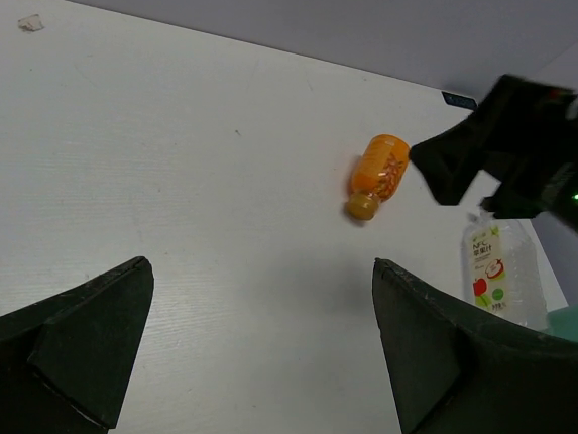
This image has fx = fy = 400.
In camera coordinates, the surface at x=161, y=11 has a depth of 52.3 centimetres.
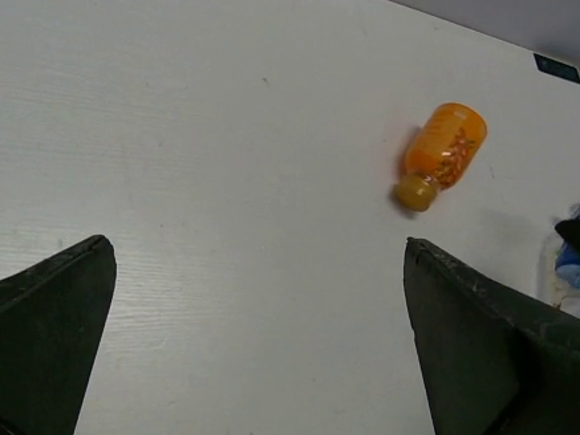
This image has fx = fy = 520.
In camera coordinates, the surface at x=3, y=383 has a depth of 9.1 centimetres.
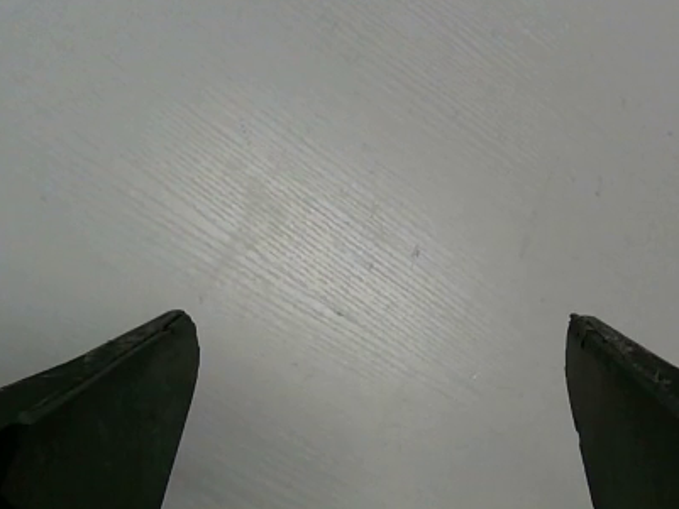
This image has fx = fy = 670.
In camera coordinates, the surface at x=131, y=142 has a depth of 31.9 centimetres.
